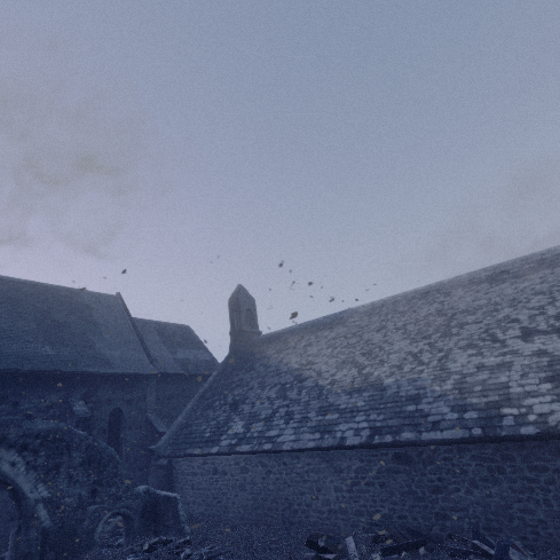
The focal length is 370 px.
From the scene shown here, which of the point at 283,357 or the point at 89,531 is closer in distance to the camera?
the point at 89,531

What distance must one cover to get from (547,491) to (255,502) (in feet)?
31.0

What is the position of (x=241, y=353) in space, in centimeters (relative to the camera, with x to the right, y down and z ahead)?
(-259, 475, 2331)

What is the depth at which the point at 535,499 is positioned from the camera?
9348 mm

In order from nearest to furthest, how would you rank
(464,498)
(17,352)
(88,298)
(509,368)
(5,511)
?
1. (464,498)
2. (509,368)
3. (5,511)
4. (17,352)
5. (88,298)

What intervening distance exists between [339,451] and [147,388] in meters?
12.5

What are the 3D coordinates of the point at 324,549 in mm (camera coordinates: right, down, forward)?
(1120, 7057, 9685)

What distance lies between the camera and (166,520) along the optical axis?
13292 millimetres

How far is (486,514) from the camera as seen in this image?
32.3 feet

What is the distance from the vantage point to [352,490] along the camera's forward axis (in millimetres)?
11997

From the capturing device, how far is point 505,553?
8280 mm

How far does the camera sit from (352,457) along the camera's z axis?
12.2m

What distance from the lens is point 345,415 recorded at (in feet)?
44.2

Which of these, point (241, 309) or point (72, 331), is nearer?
point (72, 331)

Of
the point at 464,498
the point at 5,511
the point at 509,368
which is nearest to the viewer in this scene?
the point at 464,498

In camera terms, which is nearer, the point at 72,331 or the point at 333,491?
the point at 333,491

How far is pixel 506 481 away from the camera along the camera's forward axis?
9.74 metres

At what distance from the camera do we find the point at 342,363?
16327mm

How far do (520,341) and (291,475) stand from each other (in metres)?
8.92

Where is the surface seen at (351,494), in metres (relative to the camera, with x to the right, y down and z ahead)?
(2.22, 6.91, 11.99)

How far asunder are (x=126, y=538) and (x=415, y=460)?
10.9 metres

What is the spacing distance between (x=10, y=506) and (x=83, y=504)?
4680mm

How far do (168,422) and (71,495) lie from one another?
9378 mm
